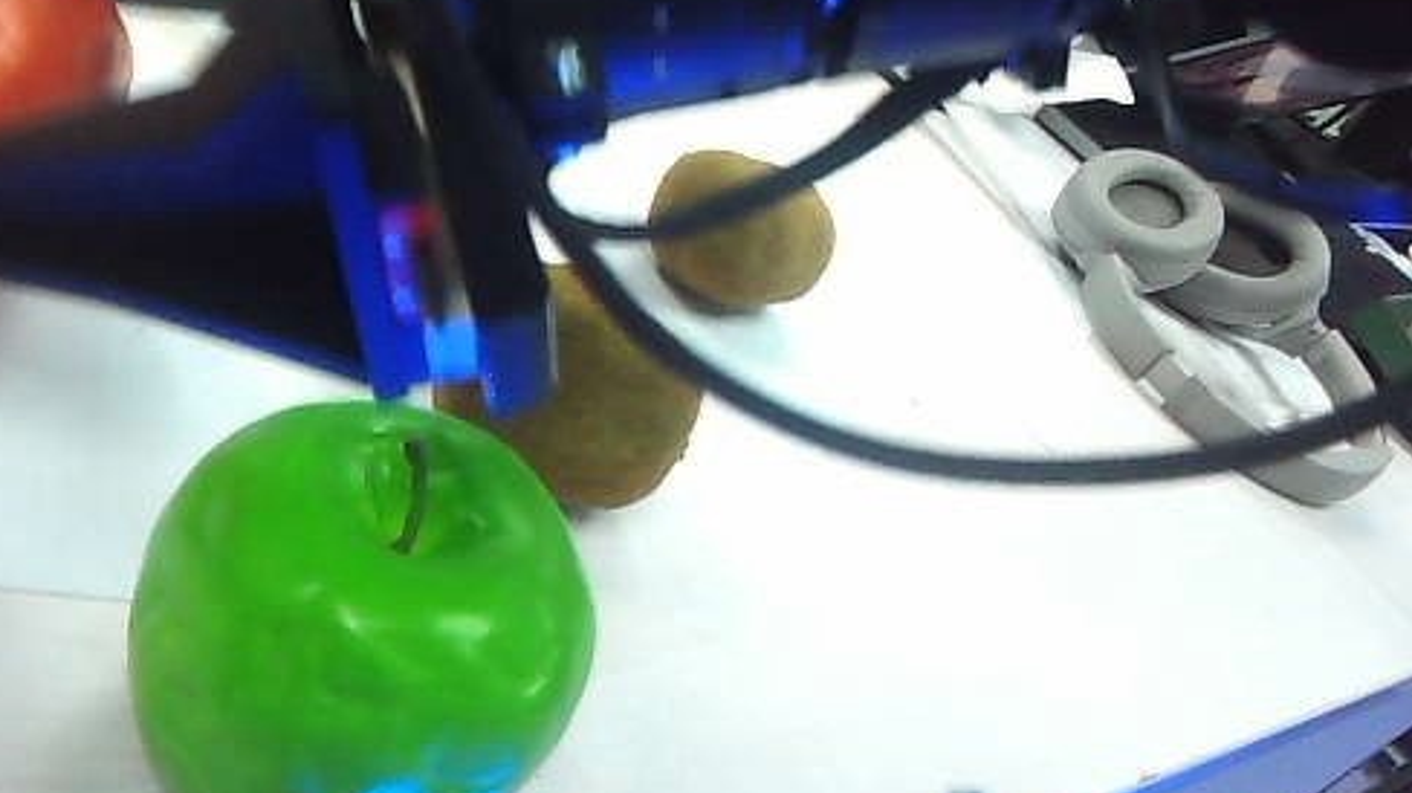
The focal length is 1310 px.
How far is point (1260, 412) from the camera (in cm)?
61.5
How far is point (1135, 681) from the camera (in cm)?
42.6
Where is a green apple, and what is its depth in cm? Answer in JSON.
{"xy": [366, 612], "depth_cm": 20.6}
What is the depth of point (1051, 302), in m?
0.66
